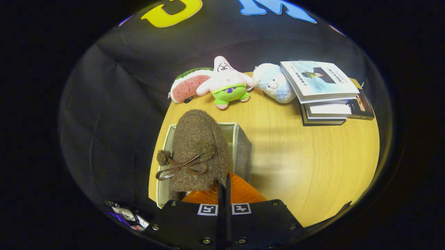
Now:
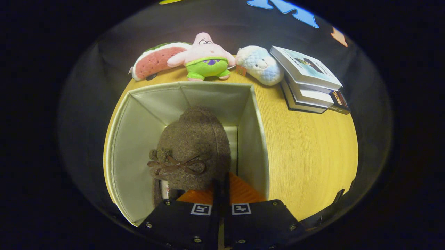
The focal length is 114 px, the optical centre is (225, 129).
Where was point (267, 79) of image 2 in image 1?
[280, 98]
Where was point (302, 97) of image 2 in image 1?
[312, 114]
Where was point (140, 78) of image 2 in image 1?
[179, 101]
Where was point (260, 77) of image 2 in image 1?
[274, 97]
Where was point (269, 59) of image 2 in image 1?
[279, 78]
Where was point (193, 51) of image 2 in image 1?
[213, 80]
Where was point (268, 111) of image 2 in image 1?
[282, 129]
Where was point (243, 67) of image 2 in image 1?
[259, 88]
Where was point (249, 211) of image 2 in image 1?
on the gripper
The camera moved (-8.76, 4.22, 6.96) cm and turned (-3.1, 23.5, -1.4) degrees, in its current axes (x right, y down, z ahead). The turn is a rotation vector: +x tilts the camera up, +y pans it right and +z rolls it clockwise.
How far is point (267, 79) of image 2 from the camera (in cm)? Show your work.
Same point in image 1: (280, 98)
Lens distortion: too large to triangulate
Depth by eye ≈ 29.5 cm
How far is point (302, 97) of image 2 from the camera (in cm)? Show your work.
Same point in image 1: (312, 114)
Lens distortion: too large to triangulate
Depth by eye ≈ 25.6 cm
